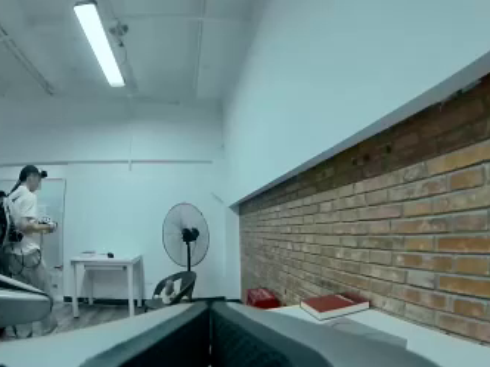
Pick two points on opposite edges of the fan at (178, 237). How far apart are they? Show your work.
Real size ≈ 55.3 cm
Opposite edges: (163, 237), (208, 237)
Size in pixels = 208 − 163 = 45 px
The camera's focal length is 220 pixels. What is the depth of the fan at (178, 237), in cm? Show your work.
Distance from the camera = focal length × real size / size in pixels = 220 × 55.3 / 45 = 270.4 cm
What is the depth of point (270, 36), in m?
1.414
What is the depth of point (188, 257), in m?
2.544
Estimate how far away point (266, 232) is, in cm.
196.3
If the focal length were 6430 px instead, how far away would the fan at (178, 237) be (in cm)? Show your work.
Distance from the camera = focal length × real size / size in pixels = 6430 × 55.3 / 45 = 7901.8 cm
